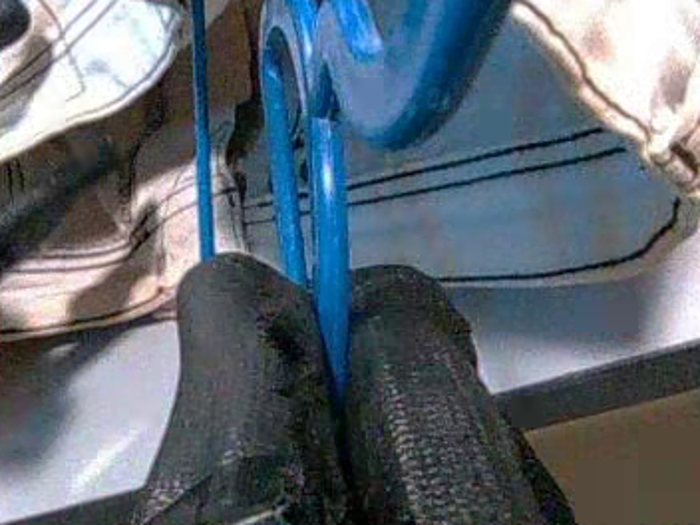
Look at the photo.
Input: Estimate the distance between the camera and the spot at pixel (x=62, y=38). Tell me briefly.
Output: Maybe 236 mm.
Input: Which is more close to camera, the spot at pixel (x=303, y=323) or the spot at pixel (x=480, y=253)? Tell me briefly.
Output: The spot at pixel (x=303, y=323), I think.
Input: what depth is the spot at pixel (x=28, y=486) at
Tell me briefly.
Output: 244 mm or so.
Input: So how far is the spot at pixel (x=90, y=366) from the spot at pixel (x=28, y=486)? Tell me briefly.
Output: Around 46 mm.
